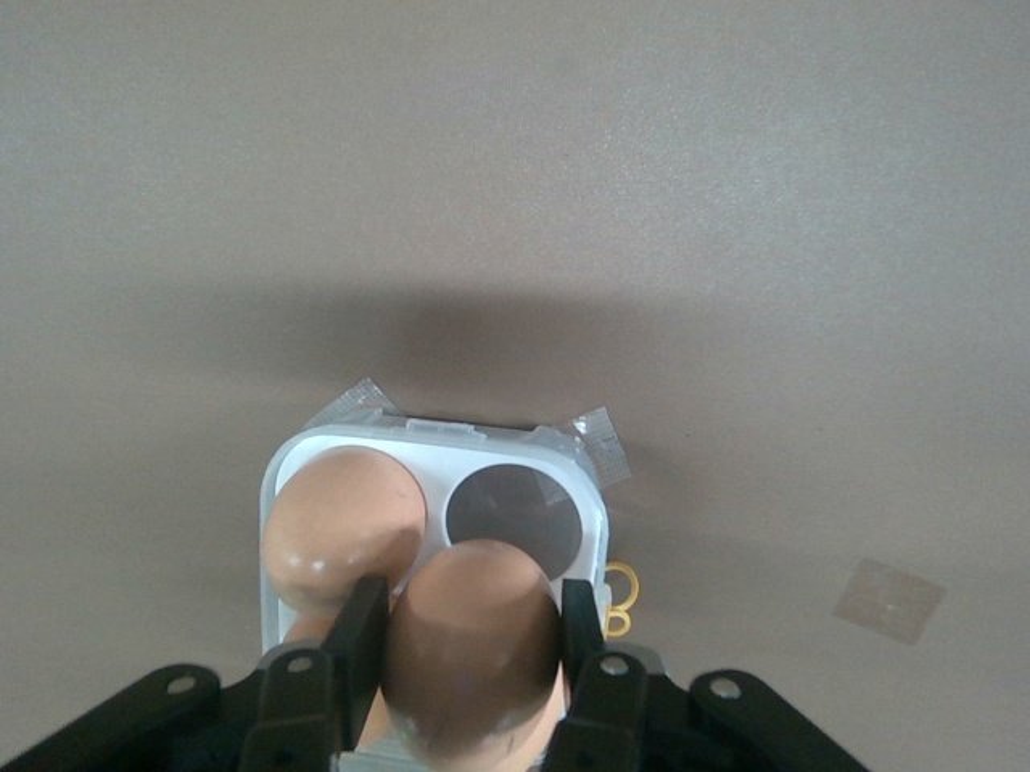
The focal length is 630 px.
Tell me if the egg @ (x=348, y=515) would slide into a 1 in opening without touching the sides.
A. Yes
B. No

B. No

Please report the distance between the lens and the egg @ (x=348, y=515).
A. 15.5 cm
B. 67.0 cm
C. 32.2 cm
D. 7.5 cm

A. 15.5 cm

